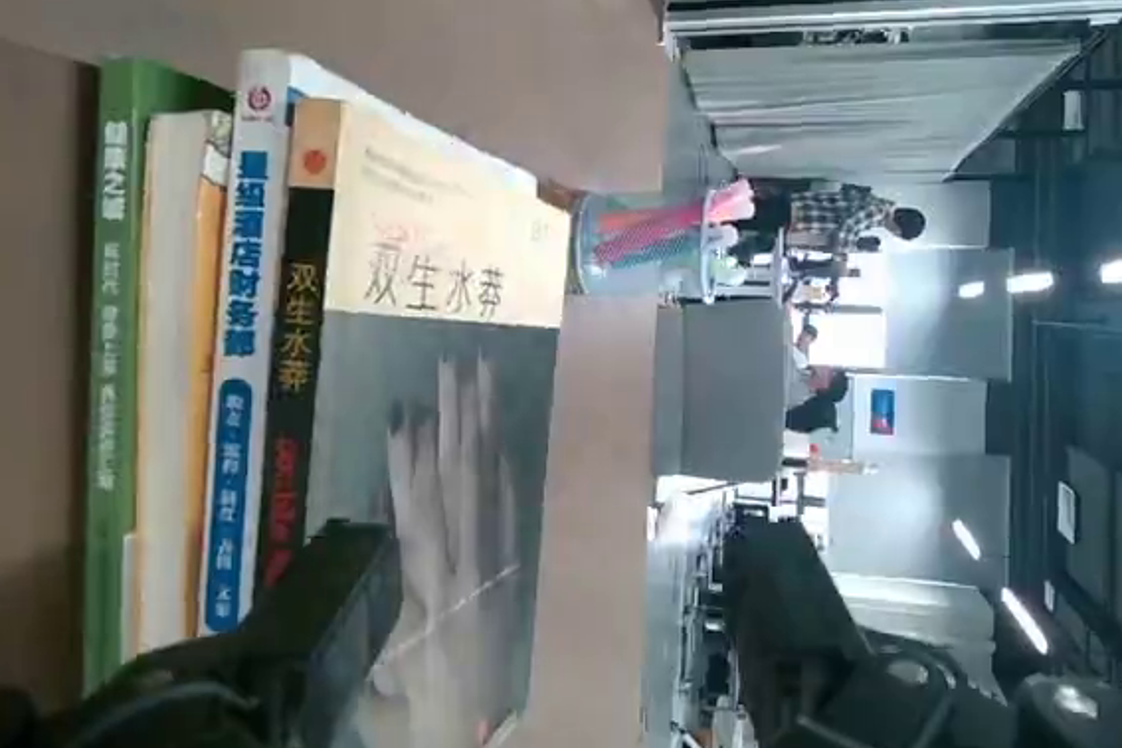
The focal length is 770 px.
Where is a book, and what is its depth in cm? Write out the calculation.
Position in the image: (187, 147)
Endpoints: (138, 379), (208, 384)
Apparent span = sqrt((208 - 138)**2 + (384 - 379)**2) = 70 px
True span ~ 1.6 cm
Distance from the camera = focal length * true span / apparent span = 770 * 1.6 / 70 = 17.6 cm
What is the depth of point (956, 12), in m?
0.785
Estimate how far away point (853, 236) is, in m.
5.265
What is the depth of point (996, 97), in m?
5.009
